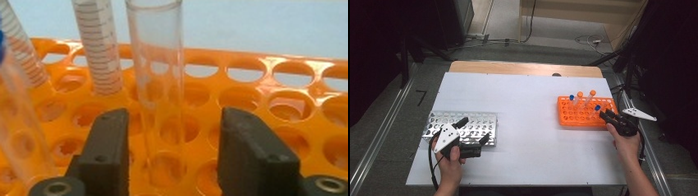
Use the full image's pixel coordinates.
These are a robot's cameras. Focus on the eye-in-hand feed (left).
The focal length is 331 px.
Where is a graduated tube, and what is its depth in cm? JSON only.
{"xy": [90, 26], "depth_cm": 14.1}
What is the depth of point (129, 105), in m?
0.162
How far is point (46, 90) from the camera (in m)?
0.176
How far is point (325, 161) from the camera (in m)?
0.124
